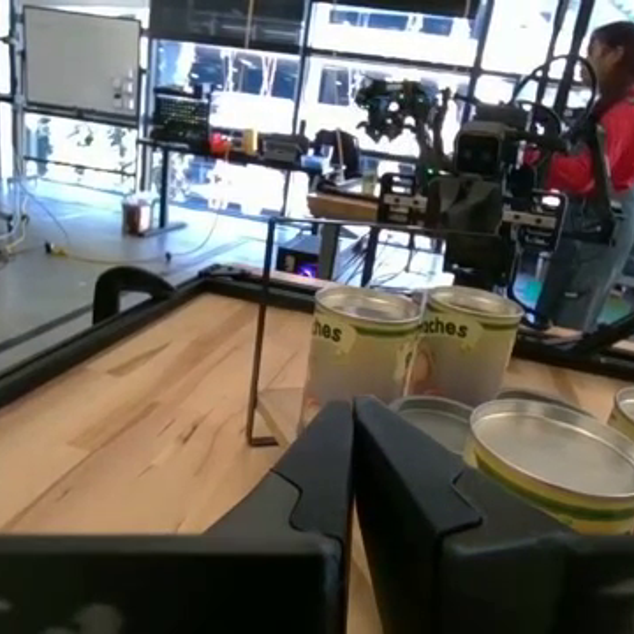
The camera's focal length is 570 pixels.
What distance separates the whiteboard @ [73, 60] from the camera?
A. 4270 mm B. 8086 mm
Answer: A.
